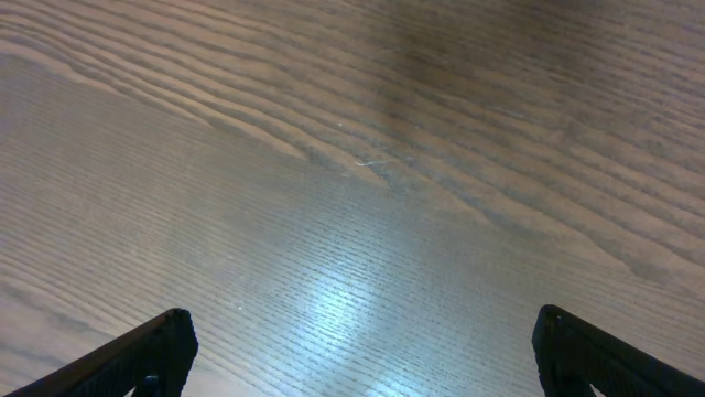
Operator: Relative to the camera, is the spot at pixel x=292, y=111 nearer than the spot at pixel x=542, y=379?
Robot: no
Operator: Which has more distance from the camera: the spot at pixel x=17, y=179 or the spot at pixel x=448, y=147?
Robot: the spot at pixel x=17, y=179
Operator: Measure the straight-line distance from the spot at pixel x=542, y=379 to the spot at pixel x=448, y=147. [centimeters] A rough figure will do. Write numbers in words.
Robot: sixteen centimetres
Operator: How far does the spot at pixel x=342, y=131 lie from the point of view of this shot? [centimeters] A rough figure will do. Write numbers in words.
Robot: twenty-five centimetres
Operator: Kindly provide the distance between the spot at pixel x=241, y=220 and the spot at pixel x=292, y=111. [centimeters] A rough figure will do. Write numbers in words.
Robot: nine centimetres
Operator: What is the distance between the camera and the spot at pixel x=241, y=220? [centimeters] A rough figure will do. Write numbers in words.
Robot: twenty-six centimetres
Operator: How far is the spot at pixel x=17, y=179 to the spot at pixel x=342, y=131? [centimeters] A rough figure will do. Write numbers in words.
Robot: twenty-eight centimetres
